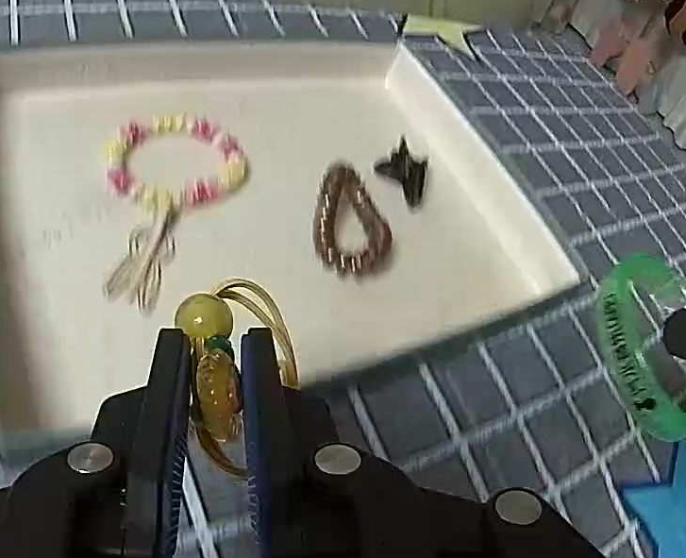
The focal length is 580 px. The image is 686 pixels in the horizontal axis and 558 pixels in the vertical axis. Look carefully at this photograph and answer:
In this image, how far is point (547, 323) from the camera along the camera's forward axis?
319 millimetres

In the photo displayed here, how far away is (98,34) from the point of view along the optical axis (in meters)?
0.335

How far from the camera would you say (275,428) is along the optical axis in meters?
0.092

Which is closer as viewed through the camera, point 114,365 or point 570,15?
point 114,365

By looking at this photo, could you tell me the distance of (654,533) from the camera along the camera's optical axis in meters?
0.261

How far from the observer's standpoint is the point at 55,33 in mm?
320

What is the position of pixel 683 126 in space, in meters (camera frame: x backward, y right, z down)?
(-2.073, 1.452, -0.552)

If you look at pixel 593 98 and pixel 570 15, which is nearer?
pixel 593 98

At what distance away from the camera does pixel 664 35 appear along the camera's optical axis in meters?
1.918

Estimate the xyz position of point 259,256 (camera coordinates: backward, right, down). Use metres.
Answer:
(-0.266, -0.039, -0.010)

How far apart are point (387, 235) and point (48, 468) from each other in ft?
0.761

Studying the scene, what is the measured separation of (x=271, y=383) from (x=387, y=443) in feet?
0.496

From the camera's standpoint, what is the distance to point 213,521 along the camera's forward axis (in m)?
0.195

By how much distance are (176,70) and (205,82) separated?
2.1 cm

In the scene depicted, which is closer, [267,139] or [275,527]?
[275,527]

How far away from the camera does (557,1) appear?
84.38 inches

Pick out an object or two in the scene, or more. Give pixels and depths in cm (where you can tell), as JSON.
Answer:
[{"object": "small dark clip", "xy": [405, 170], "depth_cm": 33.0}, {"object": "shallow cream tray", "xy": [41, 326], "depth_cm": 20.6}, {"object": "brown bead bracelet", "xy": [350, 224]}]

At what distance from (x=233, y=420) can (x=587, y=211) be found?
0.357 meters
